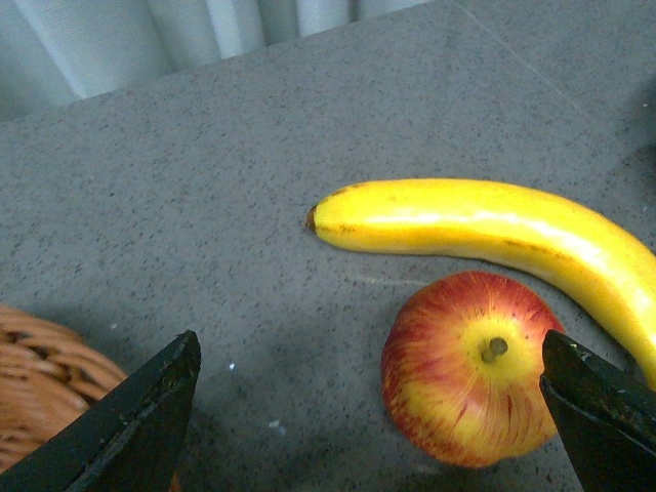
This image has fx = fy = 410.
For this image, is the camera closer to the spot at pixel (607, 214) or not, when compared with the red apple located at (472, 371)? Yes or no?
No.
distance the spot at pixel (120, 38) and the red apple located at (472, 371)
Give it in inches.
Approx. 13.6 in.
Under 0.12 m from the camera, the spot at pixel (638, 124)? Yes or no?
No.
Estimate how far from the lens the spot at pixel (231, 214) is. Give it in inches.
Approx. 10.0 in.
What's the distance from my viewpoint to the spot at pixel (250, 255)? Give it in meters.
Approx. 0.236 m.
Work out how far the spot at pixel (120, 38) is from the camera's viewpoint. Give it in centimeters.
Approx. 31.6 cm.
